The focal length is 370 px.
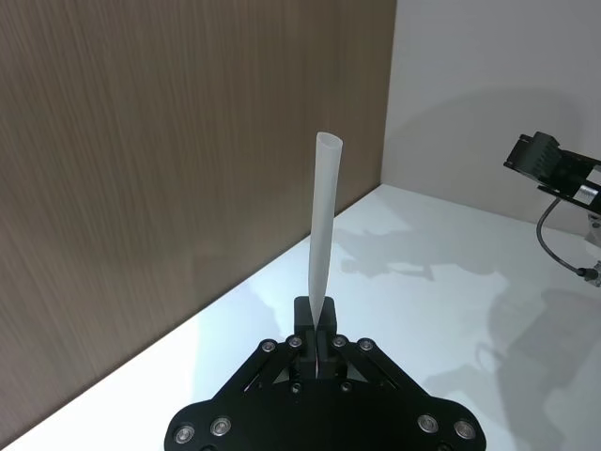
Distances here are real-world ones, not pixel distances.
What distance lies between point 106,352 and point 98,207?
170mm

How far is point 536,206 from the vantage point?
26.82 inches

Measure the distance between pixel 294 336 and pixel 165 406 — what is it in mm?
299

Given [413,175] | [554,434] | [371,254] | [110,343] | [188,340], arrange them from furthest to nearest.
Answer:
[413,175]
[371,254]
[188,340]
[110,343]
[554,434]

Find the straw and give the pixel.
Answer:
[322,225]

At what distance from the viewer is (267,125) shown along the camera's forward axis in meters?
0.503

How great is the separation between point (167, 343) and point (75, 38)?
337mm

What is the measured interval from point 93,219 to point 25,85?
0.408 ft

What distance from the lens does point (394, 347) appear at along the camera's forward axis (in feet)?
1.455

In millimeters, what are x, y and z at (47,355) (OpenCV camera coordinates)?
(-245, 124, 355)

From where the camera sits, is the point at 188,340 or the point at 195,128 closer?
the point at 195,128

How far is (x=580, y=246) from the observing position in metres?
0.633

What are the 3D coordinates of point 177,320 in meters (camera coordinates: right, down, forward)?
(-0.160, 0.121, 0.480)

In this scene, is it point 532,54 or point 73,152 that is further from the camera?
point 532,54

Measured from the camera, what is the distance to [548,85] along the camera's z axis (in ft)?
1.934

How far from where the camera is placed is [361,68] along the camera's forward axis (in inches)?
25.30

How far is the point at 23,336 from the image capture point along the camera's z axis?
0.332 m

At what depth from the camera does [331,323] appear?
0.533 feet
